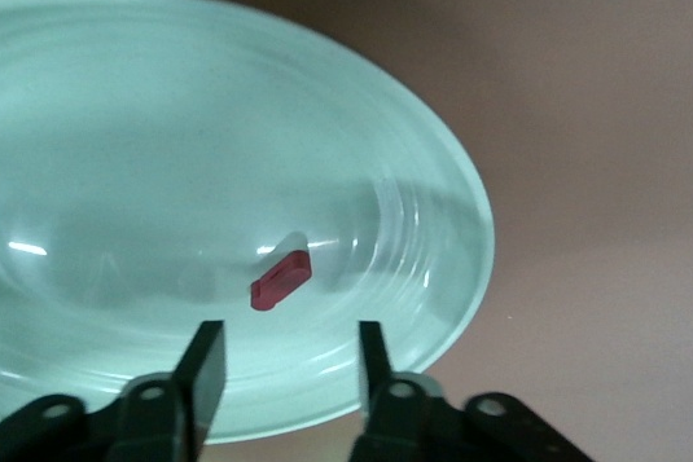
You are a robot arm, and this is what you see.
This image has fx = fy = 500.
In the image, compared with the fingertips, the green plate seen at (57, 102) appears higher.
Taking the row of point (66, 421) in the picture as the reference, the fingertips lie above it.
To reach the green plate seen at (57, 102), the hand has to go left.
